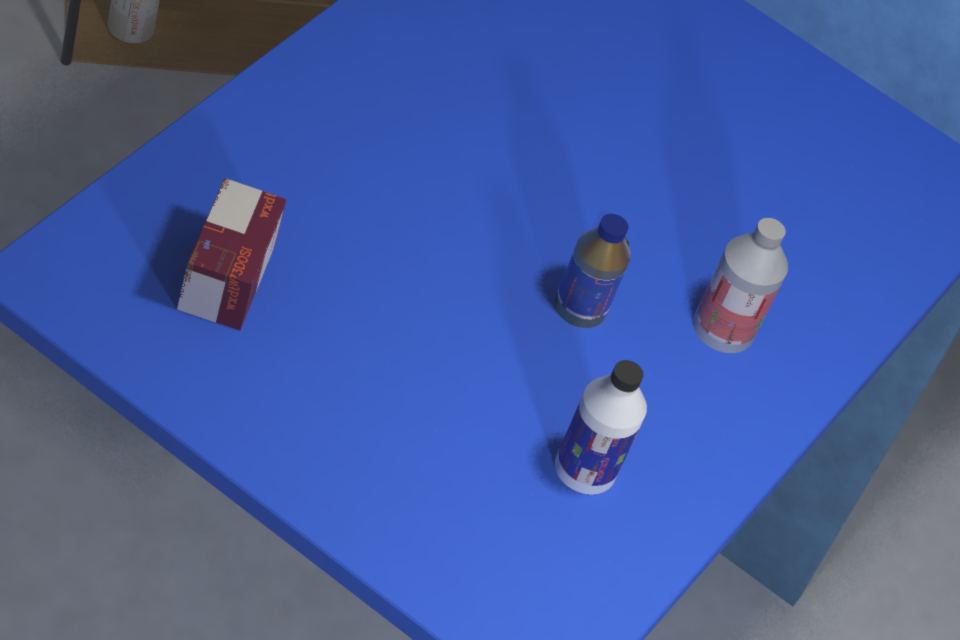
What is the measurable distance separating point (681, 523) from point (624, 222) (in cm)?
31.8

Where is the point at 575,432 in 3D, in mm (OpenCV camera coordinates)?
(95, 112, 2506)

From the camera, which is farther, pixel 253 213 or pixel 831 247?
pixel 831 247

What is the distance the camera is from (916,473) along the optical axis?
12.751 feet

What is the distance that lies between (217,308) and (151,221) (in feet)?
0.481

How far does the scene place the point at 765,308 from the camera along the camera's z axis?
8.771 feet

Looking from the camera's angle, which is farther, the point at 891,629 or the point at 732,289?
the point at 891,629

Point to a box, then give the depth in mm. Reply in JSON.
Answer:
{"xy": [231, 254], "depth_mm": 2542}

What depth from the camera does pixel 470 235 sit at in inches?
107.87

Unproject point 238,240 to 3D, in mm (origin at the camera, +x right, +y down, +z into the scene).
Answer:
(-245, -81, 2556)

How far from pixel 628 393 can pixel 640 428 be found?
0.172 meters

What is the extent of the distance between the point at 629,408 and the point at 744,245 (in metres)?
0.269

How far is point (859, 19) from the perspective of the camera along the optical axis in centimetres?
300.6

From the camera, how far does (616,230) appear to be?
8.547 ft

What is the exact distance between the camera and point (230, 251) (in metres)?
2.544

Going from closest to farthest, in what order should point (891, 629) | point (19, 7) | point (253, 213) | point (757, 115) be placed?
point (253, 213), point (757, 115), point (891, 629), point (19, 7)

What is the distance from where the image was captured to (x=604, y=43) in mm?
2986

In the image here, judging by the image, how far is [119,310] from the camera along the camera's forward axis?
2.562 metres
